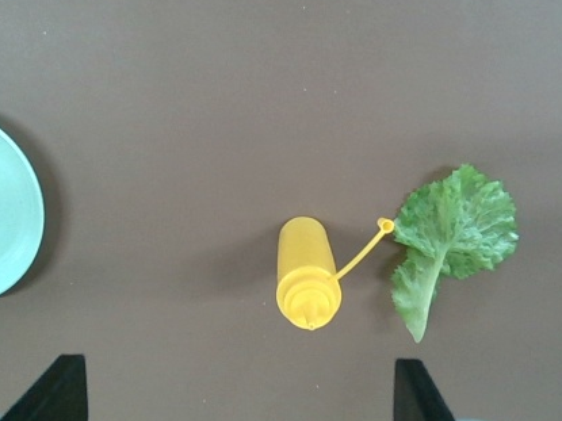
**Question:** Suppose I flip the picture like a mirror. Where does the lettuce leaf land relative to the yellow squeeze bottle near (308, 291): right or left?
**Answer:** Left.

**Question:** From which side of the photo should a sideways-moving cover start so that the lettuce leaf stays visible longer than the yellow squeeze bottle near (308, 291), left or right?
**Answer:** Left.

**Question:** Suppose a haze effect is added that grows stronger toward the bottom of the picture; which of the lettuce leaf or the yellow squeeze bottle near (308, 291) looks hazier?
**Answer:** The yellow squeeze bottle.

